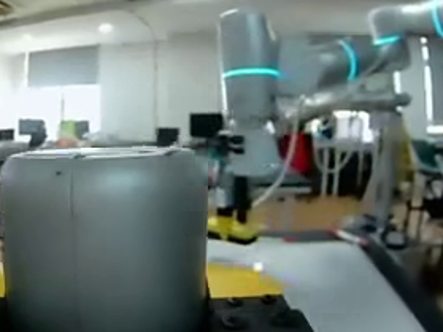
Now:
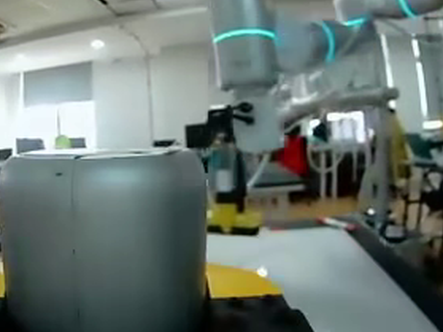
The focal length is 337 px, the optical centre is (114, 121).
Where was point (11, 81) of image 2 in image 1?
[16, 61]
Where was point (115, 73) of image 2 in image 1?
[122, 58]
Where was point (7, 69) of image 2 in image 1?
[12, 49]
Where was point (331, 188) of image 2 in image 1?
[332, 186]
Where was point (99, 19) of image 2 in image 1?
[109, 3]
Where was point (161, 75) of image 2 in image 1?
[168, 61]
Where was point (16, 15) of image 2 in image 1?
out of view
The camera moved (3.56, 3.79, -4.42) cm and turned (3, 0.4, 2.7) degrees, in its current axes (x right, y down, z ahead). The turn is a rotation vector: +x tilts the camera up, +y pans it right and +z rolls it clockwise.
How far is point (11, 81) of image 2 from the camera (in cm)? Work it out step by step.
Match in image 1: (16, 61)
Lens distortion: small
Corrected for the turn = (16, 61) rotated by (-3, -0.4, -2.7) degrees = (12, 84)
Disparity in y = 84 − 81 = 3 px, too small to triangulate
Depth ≈ 592.2 cm
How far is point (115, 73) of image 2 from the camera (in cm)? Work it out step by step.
Match in image 1: (122, 58)
Lens distortion: small
Corrected for the turn = (122, 58) rotated by (-3, -0.4, -2.7) degrees = (117, 76)
Disparity in y = 76 − 73 = 3 px, too small to triangulate
Depth ≈ 533.5 cm
